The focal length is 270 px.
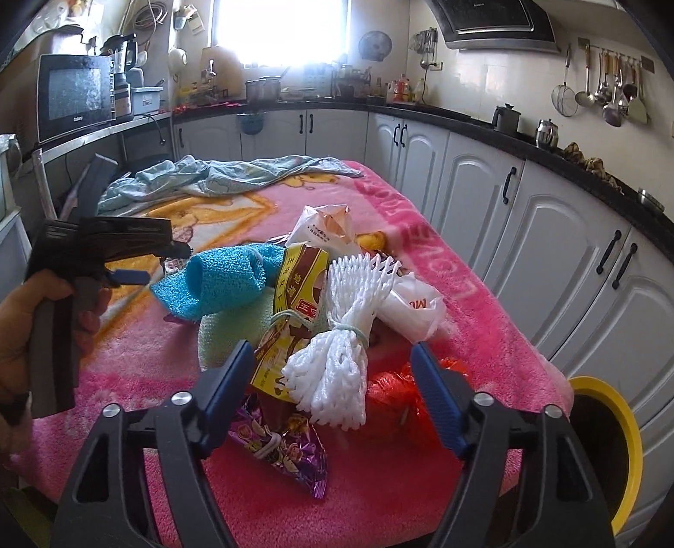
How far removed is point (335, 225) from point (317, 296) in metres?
0.090

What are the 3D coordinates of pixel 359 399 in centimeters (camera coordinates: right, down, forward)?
(1.0, 5.5, 10.6)

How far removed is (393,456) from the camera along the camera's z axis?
147 millimetres

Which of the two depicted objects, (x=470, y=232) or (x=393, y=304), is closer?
(x=393, y=304)

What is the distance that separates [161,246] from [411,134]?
4.277 ft

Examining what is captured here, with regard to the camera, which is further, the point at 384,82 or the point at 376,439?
the point at 384,82

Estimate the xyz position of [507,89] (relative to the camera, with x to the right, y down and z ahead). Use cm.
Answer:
(96.8, -104.9, 98.5)

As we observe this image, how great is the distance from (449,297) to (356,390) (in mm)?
220

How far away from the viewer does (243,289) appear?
0.186 meters

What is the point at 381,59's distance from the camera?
5.583 ft

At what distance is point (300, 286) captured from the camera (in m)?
0.193

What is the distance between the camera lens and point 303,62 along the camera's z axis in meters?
1.602

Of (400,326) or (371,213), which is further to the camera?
(371,213)

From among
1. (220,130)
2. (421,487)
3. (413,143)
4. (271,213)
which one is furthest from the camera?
(220,130)

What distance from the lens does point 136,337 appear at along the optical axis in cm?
20.3

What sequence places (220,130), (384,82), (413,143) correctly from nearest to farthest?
1. (413,143)
2. (220,130)
3. (384,82)

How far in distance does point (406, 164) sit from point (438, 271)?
3.749ft

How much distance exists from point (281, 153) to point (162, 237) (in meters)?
1.551

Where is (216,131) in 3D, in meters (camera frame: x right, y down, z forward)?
(-0.737, -0.881, 1.334)

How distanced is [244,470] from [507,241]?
914mm

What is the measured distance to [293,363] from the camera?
0.115m

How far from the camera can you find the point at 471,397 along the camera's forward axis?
7.3cm

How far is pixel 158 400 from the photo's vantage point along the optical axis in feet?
0.522
